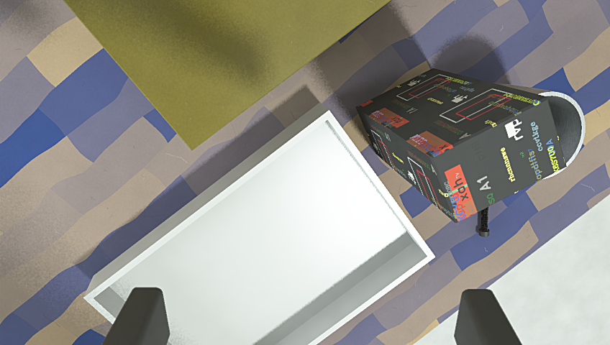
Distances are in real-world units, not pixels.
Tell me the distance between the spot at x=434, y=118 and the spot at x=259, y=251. 5.0 in.
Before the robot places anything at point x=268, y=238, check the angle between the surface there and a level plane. 0°.
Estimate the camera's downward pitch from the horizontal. 70°.
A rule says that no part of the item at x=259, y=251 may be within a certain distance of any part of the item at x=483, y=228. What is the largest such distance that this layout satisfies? 1.4 in.
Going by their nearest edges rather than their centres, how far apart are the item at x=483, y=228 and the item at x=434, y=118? 2.1 in.
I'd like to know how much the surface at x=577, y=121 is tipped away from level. 88°.
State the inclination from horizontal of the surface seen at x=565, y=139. 88°.
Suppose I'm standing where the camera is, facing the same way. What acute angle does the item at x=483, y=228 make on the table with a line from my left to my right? 85°.
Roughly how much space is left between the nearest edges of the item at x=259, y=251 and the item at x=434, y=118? 0.3 in.
